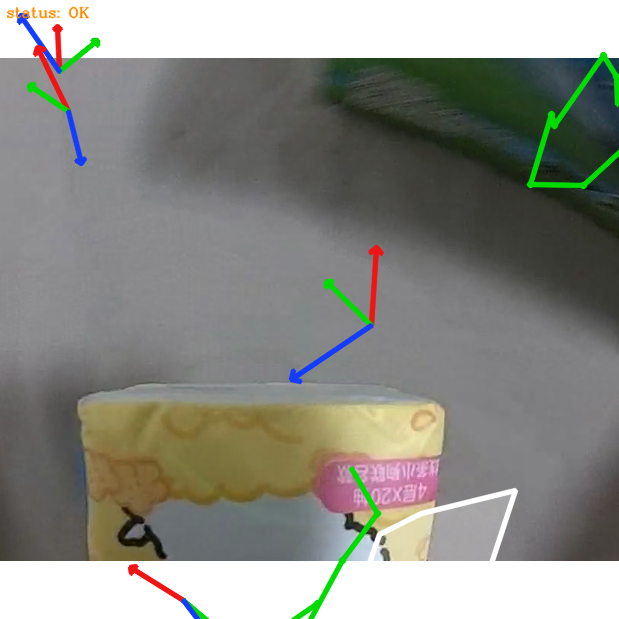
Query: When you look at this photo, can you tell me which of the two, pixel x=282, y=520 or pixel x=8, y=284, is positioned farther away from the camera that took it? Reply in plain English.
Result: Probably pixel x=8, y=284.
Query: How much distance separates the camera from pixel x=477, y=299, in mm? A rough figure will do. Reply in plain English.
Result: Looks like 143 millimetres.
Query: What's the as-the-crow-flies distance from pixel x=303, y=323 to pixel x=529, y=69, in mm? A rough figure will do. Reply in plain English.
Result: Straight line: 98 millimetres.
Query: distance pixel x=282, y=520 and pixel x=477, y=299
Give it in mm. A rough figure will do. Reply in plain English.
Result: Roughly 103 millimetres in a straight line.
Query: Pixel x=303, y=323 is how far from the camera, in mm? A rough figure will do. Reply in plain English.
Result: About 136 millimetres from the camera.
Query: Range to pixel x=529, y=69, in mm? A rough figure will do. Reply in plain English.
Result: The camera is 100 millimetres from pixel x=529, y=69.
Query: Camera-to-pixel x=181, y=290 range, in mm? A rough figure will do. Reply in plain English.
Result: The camera is 134 millimetres from pixel x=181, y=290.
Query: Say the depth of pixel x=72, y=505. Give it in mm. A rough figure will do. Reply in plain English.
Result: It's roughly 121 millimetres from the lens.
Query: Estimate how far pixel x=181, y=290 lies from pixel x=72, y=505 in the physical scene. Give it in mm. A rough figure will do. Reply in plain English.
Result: It comes to 76 millimetres.
